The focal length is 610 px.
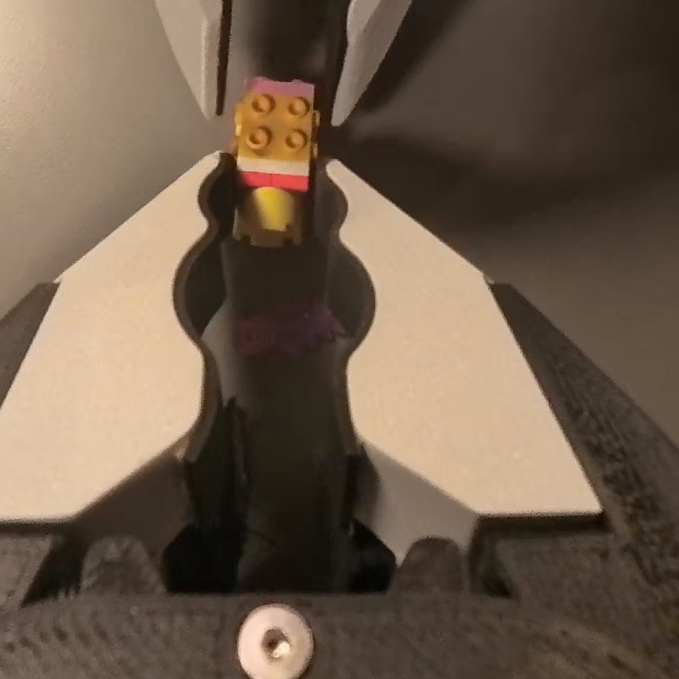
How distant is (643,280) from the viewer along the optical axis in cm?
15.9

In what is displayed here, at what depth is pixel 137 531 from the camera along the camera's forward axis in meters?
0.071

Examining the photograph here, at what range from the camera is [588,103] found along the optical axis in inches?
6.37

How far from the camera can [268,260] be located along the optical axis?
14.6 cm

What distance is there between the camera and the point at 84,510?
0.216 ft

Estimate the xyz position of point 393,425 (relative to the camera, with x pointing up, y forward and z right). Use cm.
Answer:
(-0.9, 7.7, 0.6)

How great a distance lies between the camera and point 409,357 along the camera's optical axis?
0.086 m

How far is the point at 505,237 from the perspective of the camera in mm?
155

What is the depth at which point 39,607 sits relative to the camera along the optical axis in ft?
0.181

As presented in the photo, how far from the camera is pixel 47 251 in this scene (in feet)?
0.455

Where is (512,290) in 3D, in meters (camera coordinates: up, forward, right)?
(0.009, 0.098, 0.026)
